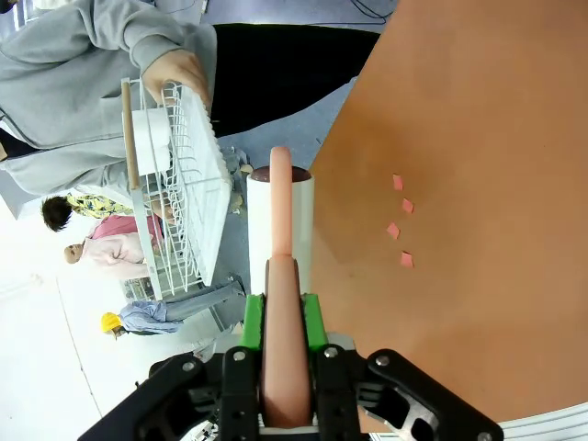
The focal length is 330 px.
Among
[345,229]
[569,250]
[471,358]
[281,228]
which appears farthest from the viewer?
[345,229]

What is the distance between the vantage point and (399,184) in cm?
50.2

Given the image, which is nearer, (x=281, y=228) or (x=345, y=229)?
(x=281, y=228)

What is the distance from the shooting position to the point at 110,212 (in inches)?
89.65

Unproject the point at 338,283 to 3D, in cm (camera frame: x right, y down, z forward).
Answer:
(9.9, 12.7, 74.6)

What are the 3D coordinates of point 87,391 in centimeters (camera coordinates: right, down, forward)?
(-248.3, 197.0, 309.2)

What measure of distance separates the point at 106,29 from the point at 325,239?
63.4 cm

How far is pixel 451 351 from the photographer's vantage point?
49.3 centimetres

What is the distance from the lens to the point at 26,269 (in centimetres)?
332.6

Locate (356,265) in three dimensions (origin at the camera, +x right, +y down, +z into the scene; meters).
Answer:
(0.126, 0.076, 0.666)

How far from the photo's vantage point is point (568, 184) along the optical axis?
0.273 meters

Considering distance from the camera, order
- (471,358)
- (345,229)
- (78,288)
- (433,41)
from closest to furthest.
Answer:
(433,41)
(471,358)
(345,229)
(78,288)

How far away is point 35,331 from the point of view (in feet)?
10.350

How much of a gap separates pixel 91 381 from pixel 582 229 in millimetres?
4436

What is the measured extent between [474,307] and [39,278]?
4.890 metres

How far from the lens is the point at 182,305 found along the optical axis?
11.686 feet

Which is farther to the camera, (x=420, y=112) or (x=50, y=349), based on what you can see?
(x=50, y=349)

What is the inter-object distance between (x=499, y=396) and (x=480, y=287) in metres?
0.198

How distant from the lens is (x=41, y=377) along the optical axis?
9.504 ft

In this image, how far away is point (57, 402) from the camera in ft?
9.268

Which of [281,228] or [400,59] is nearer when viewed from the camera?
[281,228]

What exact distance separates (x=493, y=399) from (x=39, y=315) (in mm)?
4698

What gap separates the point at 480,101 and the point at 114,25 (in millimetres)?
595
